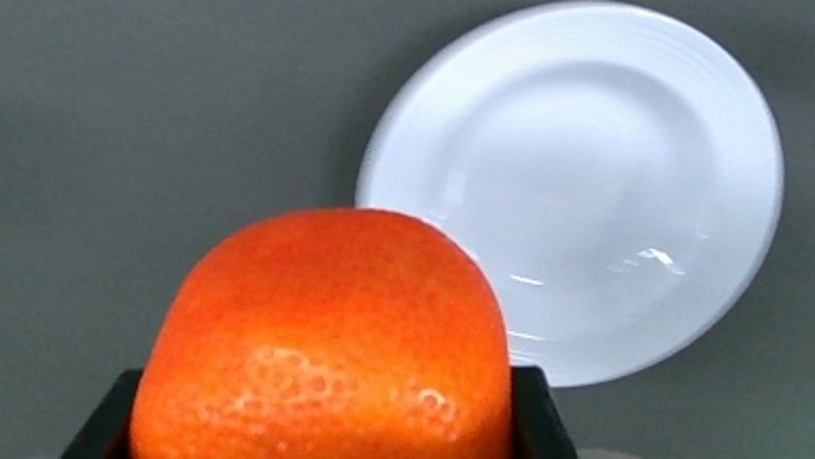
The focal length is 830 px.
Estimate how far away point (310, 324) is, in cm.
13.1
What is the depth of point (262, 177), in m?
0.45
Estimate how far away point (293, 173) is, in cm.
44.7
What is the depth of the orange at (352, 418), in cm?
13.6
